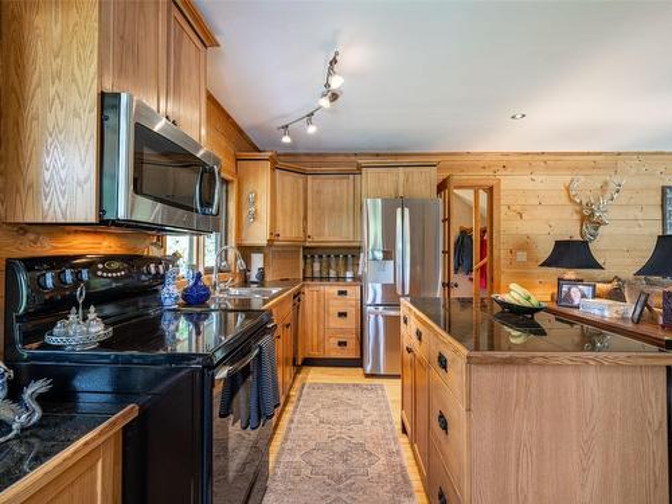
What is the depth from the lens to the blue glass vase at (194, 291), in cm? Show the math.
Edge pixels: (197, 271), (197, 306)
Physical size across the line of sight ≈ 19.3 cm
Size in the image = 306 - 271 = 35 px
Focal length ≈ 360 px
Distance = focal length · physical size / size in the image = 360 · 19.3 / 35 = 198.5 cm
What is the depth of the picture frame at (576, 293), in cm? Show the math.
Edge pixels: (556, 293), (595, 293)
Physical size across the line of sight ≈ 25.6 cm
Size in the image = 595 - 556 = 39 px
Distance = focal length · physical size / size in the image = 360 · 25.6 / 39 = 236.3 cm
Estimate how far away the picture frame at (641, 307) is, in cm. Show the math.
Edge pixels: (645, 291), (633, 323)
Physical size across the line of sight ≈ 16.3 cm
Size in the image = √((645 - 633)² + (323 - 291)²) = 34 px
Distance = focal length · physical size / size in the image = 360 · 16.3 / 34 = 172.6 cm
